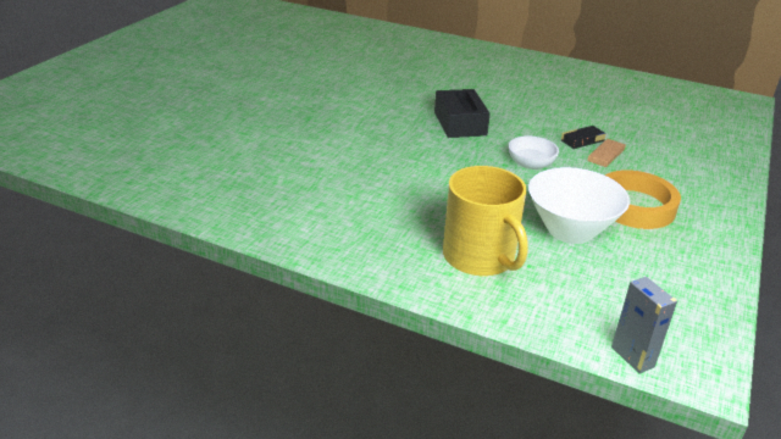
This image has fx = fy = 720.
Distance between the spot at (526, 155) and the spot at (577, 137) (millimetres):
89mm
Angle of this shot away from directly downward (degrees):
55°
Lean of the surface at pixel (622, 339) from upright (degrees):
0°
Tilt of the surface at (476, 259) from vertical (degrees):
0°
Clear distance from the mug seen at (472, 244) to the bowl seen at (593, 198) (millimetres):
27mm
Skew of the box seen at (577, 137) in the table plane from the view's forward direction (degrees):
60°
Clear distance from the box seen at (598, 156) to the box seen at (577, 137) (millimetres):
6mm
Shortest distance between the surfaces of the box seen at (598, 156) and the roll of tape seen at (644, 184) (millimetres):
46mm
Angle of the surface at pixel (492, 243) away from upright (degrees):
0°
